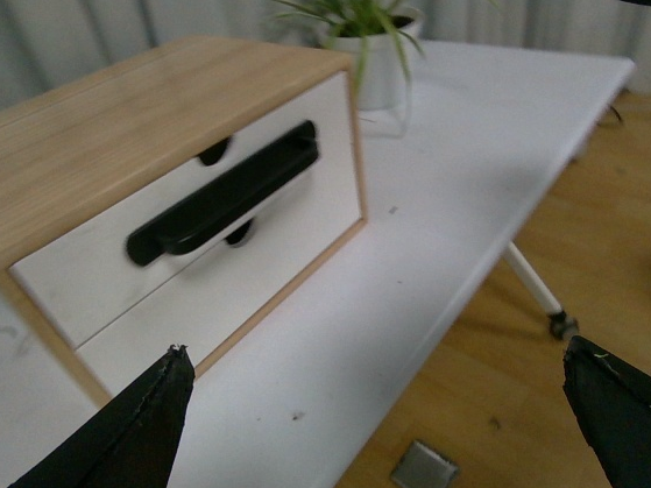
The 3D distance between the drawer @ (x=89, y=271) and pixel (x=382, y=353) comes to 254 millimetres.
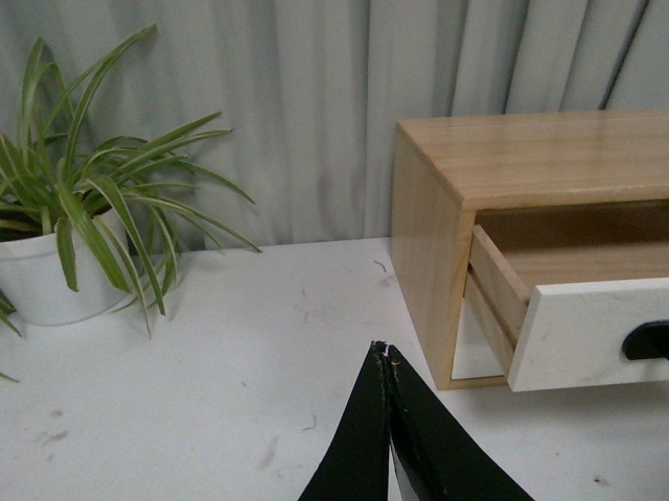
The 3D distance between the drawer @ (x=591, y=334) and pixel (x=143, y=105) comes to 572 millimetres.
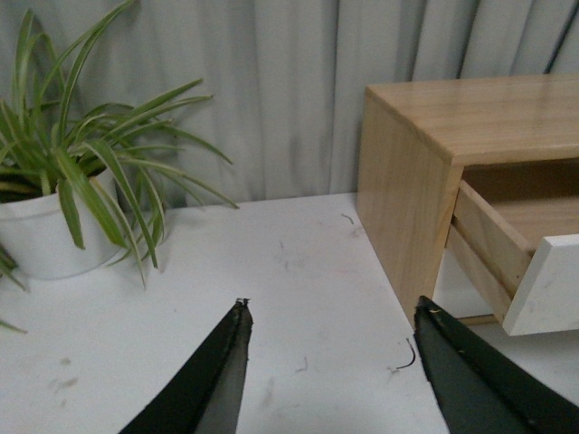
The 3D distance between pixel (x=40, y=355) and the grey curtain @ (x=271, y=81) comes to 456 millimetres.
